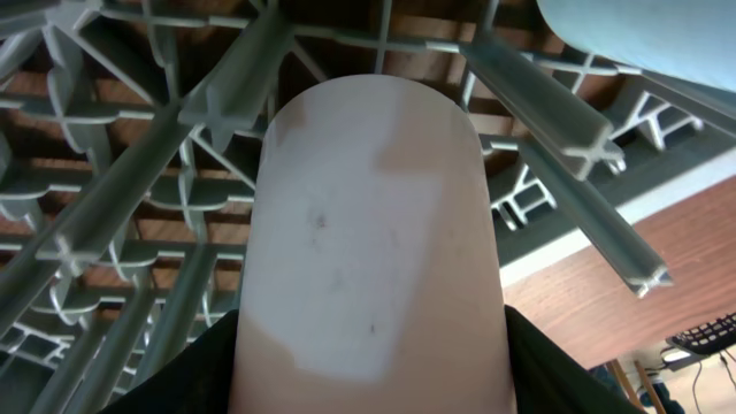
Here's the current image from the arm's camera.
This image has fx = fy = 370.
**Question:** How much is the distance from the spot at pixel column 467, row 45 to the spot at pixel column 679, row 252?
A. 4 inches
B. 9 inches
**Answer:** B.

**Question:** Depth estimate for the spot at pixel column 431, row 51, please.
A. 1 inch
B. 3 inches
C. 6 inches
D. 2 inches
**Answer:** C.

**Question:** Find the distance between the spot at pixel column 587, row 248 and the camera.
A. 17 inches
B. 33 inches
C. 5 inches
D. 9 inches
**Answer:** D.

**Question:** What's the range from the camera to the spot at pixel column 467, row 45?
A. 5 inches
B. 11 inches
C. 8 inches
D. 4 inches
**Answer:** A.

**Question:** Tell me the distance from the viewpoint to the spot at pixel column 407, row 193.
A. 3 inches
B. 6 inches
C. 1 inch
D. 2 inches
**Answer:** A.

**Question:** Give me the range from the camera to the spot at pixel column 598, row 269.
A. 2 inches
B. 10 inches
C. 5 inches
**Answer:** B.

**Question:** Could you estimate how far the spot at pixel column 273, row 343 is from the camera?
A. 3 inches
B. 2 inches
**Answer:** A.

